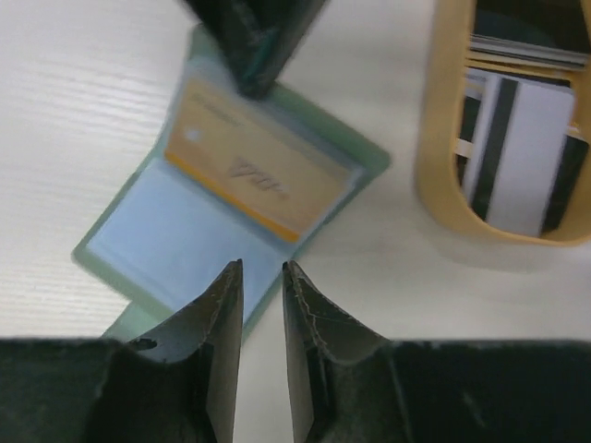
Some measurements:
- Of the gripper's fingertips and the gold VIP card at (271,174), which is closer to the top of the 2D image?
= the gold VIP card at (271,174)
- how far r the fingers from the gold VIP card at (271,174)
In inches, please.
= 2.3
